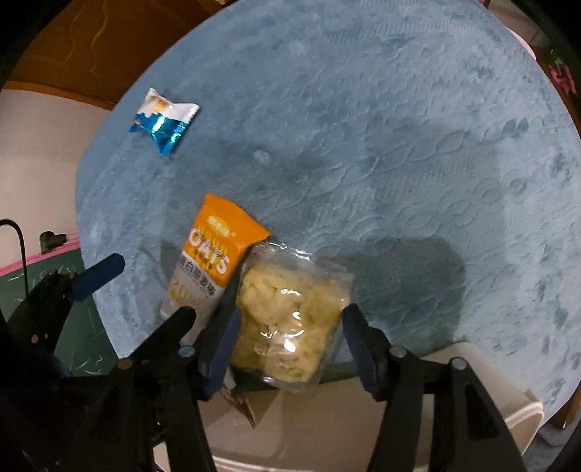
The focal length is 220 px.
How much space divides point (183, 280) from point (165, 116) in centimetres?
13.6

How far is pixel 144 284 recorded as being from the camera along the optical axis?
0.183 m

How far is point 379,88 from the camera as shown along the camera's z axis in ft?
0.348

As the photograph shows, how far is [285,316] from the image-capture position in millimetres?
111

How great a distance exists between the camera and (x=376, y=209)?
0.118 metres

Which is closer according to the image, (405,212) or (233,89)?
(405,212)

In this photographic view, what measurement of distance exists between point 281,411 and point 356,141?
0.581ft

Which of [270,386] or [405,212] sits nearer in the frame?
[405,212]

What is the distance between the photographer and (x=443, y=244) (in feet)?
0.352

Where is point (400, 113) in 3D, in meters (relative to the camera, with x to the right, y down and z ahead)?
(0.067, -0.084, 0.105)

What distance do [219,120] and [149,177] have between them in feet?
0.284

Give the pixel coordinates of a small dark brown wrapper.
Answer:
[239,400]

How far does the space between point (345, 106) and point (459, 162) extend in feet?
0.259

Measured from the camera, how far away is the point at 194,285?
13.6 cm

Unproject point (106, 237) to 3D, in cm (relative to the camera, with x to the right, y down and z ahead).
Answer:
(-22.5, -1.5, 20.2)

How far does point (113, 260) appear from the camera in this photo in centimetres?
13.6

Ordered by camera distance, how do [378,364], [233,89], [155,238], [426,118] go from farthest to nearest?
[155,238] → [233,89] → [426,118] → [378,364]

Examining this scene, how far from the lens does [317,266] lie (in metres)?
0.129
